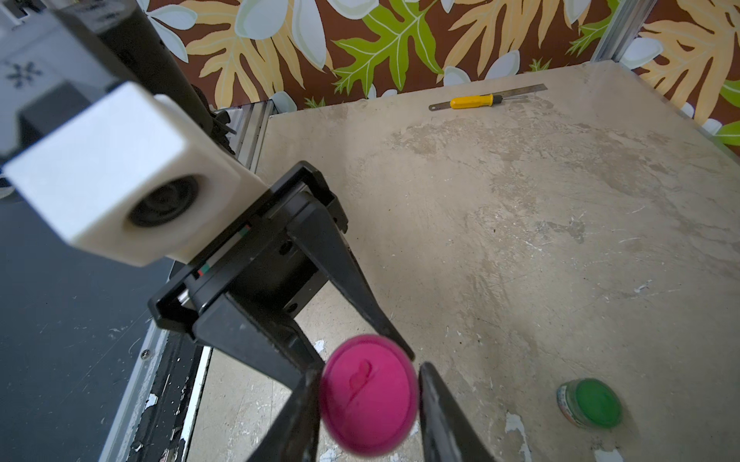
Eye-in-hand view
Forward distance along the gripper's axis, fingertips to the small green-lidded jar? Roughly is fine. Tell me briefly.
Estimated 0.07 metres.
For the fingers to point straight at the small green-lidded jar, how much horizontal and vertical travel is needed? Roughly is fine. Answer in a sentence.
The move is 0.18 metres to the right and 0.12 metres down.
